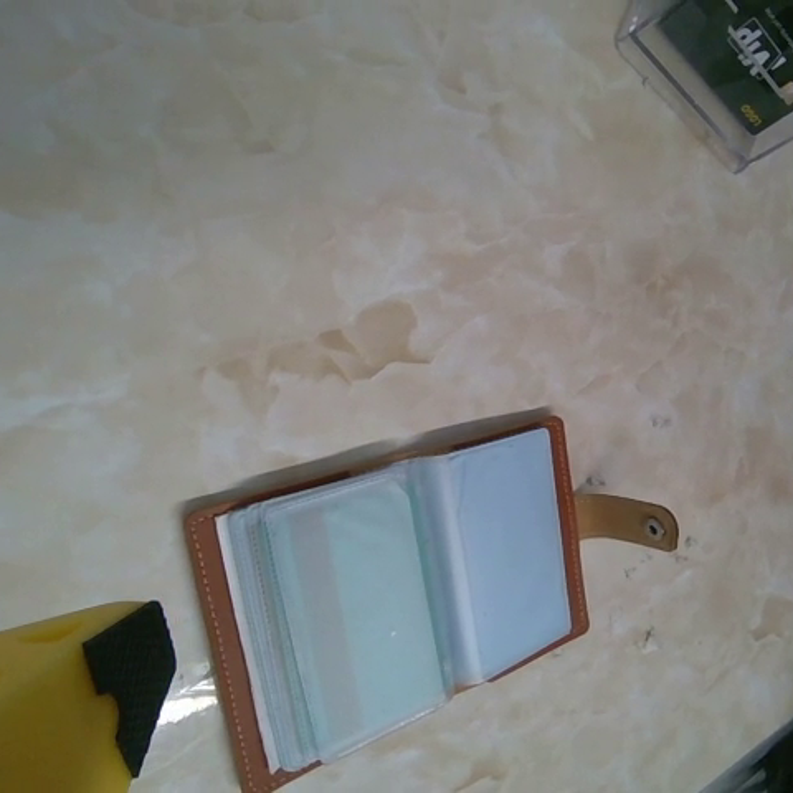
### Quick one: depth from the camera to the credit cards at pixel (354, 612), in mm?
232 millimetres.

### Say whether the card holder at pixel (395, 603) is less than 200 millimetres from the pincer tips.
Yep.

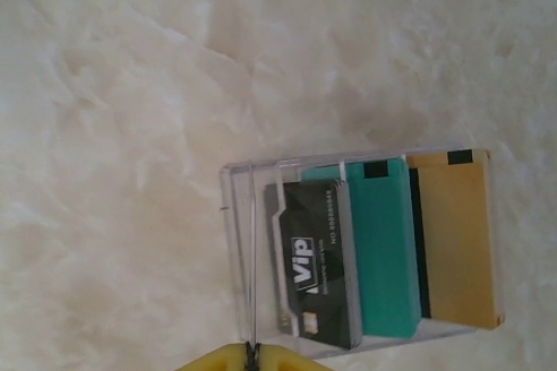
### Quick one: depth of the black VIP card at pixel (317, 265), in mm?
235 millimetres.

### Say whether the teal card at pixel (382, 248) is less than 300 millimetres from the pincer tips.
Yep.

